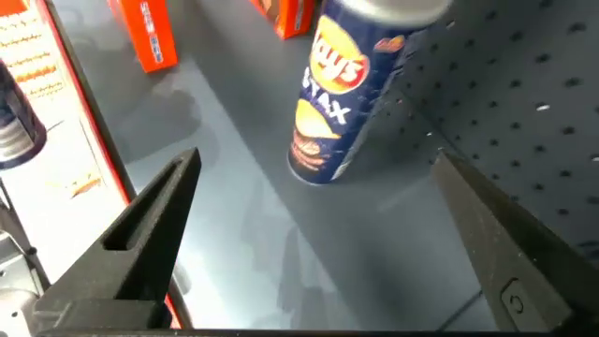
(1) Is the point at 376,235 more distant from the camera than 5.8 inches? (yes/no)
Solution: yes
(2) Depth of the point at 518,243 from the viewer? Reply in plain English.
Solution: Roughly 3.1 inches from the viewpoint.
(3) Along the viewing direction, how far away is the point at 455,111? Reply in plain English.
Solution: It's 12.1 inches away.
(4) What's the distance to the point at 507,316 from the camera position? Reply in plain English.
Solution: Close to 3.2 inches.
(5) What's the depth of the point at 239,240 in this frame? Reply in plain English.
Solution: Looks like 11.8 inches.
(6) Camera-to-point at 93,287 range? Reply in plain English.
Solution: 2.6 inches or so.
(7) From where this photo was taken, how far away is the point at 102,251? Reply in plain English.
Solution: Around 3.0 inches.
